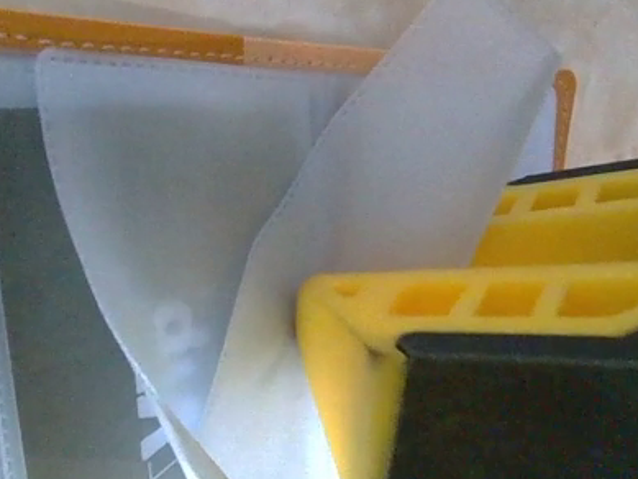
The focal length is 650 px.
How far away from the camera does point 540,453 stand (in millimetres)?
73

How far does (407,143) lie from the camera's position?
12.0cm

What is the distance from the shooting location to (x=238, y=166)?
103 mm

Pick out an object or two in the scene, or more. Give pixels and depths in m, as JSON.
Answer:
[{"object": "dark credit card", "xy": [68, 397], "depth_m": 0.084}]

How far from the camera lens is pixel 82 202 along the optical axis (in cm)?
8.3

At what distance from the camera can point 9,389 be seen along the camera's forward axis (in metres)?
0.078

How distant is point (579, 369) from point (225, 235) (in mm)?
56

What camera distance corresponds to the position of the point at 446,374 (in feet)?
0.248

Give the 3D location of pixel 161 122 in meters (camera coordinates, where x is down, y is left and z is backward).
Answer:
(-0.016, 0.022, -0.091)

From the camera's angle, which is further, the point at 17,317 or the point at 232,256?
the point at 232,256

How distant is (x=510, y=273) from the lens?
9.4 centimetres

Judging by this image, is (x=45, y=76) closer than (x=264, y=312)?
Yes

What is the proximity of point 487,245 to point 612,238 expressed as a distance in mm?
20

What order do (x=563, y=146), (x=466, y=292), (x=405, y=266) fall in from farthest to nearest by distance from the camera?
(x=563, y=146), (x=405, y=266), (x=466, y=292)

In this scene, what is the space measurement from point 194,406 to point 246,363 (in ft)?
0.039

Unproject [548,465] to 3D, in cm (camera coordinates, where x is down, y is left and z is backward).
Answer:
(2.6, -2.6, -7.4)

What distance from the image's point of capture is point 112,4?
9.3 cm

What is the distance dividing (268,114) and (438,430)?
58 millimetres
